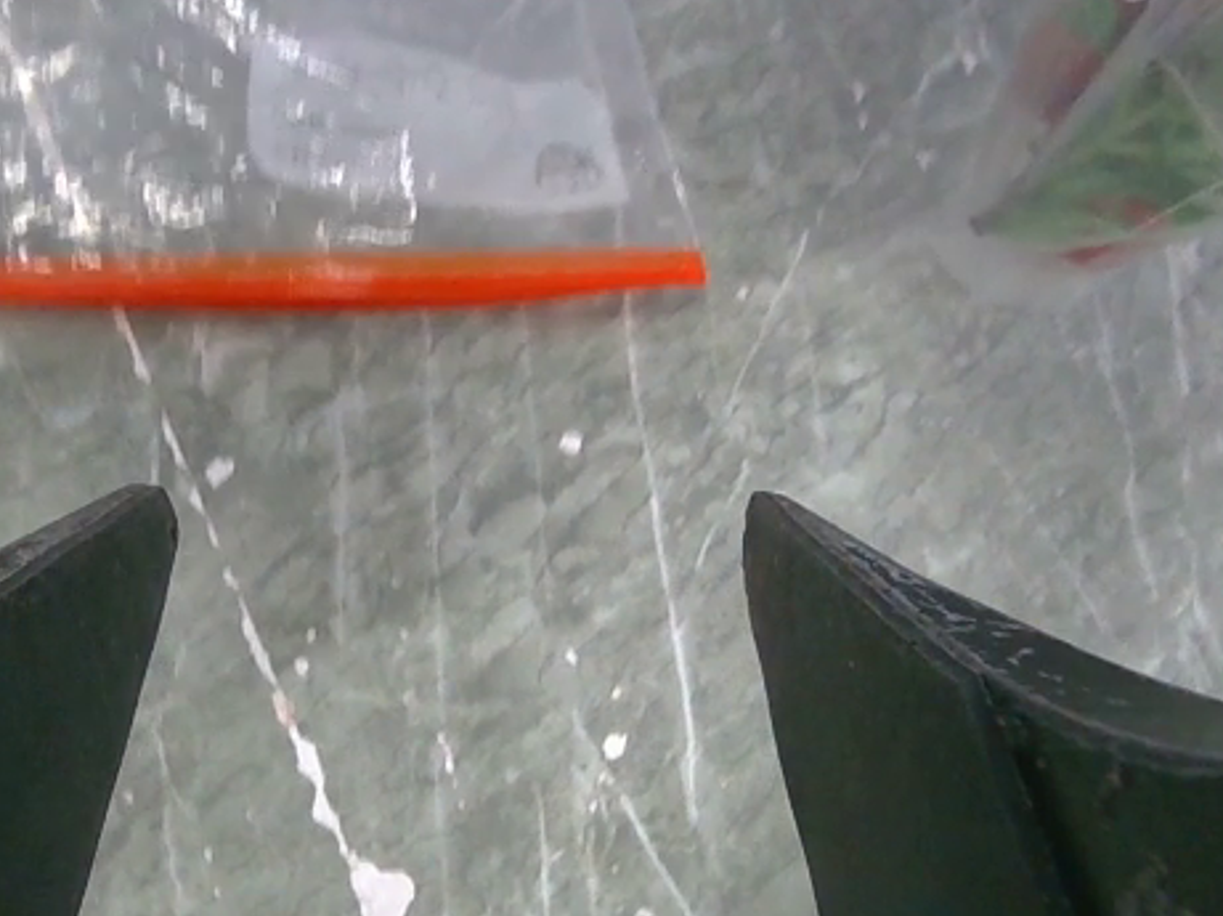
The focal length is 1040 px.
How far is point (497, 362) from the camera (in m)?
0.342
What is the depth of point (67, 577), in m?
0.114
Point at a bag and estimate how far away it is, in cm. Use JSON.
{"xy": [218, 27], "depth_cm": 35.1}
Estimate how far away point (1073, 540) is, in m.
0.400
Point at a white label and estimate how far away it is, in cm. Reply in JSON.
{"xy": [383, 120], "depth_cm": 36.1}
